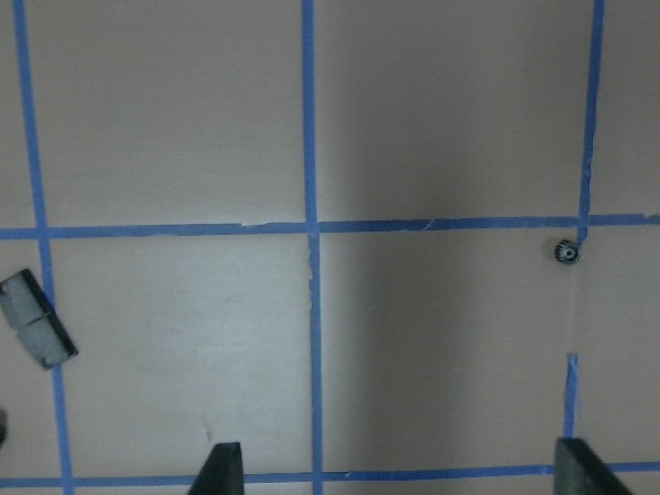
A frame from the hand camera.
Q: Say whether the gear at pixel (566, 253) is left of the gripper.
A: no
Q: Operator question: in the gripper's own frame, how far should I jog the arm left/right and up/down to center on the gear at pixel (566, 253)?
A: right by 174 millimeters, up by 36 millimeters
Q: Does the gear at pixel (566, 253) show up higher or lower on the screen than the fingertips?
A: higher
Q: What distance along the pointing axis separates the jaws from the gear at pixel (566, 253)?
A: 304 millimeters
